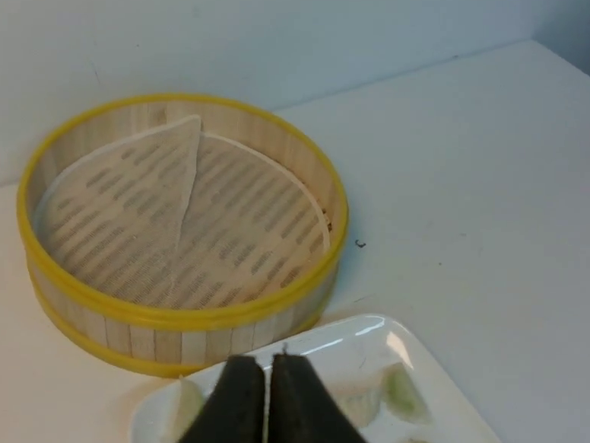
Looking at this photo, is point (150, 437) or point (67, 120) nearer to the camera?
point (150, 437)

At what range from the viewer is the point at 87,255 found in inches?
20.69

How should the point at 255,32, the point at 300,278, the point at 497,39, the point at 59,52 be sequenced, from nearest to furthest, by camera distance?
the point at 300,278 < the point at 59,52 < the point at 255,32 < the point at 497,39

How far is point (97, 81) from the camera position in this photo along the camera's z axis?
0.596 meters

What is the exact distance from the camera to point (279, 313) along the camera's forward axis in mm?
487

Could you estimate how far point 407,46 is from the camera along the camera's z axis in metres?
0.805

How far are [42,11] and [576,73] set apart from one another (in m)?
0.669

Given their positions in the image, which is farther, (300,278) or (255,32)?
(255,32)

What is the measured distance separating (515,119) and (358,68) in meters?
0.189

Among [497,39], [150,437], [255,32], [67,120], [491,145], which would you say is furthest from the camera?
[497,39]

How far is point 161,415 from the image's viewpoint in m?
0.450

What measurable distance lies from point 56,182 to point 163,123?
11.1 centimetres

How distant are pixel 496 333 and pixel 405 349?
0.093m

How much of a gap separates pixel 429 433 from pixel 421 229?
0.215 meters

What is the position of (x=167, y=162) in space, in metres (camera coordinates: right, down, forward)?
(-0.114, -0.053, 0.610)

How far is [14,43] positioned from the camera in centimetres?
52.7

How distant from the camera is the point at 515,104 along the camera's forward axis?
82.7 cm

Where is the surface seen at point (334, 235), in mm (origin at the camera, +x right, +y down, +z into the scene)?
(30, 11, 533)

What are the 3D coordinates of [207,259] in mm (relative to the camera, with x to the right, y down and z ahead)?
(-70, 31, 543)

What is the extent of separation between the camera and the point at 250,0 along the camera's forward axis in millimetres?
628

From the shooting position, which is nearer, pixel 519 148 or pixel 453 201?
pixel 453 201

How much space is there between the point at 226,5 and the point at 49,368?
0.347 m

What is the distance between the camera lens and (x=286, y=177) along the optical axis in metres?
0.626
